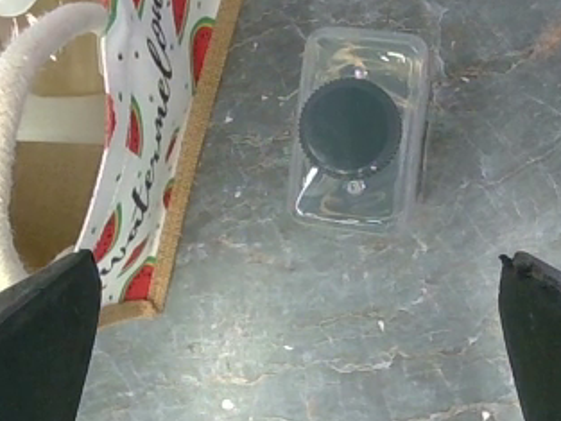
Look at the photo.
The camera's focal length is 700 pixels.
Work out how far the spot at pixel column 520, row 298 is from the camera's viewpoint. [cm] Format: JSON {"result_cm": 13.4}
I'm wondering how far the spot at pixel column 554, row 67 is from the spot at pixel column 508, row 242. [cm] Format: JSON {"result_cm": 10.3}
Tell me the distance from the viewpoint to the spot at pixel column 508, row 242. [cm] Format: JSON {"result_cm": 39.8}
